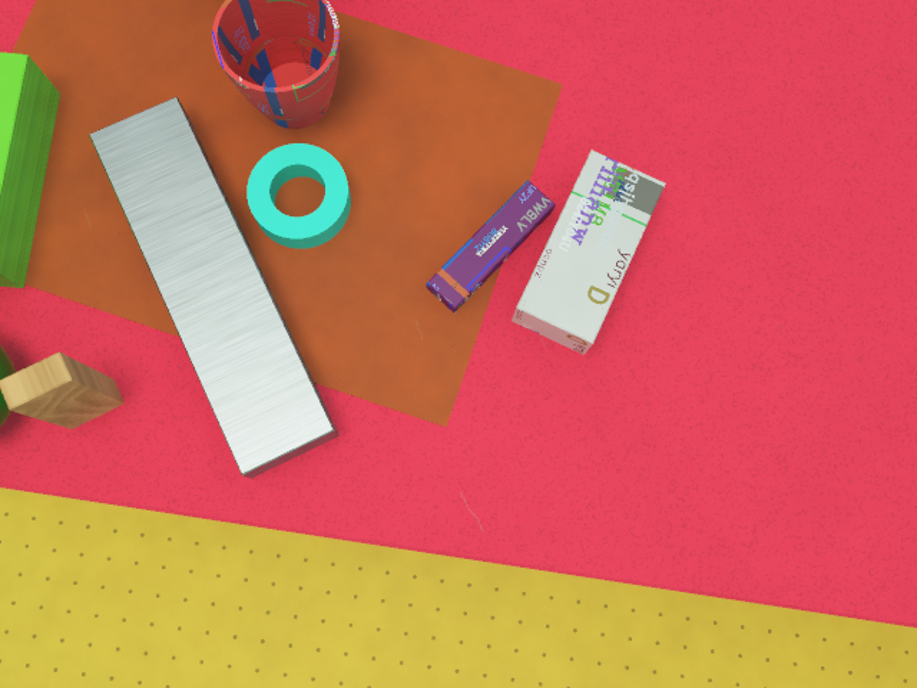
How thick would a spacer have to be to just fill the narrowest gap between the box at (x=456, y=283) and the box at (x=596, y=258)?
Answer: approx. 0.6 cm
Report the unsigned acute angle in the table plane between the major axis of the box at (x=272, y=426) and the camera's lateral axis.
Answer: approx. 64 deg
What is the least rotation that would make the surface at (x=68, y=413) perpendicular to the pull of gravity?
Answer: approx. 90 deg
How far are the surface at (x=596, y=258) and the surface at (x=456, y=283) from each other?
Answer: approx. 8.0 cm
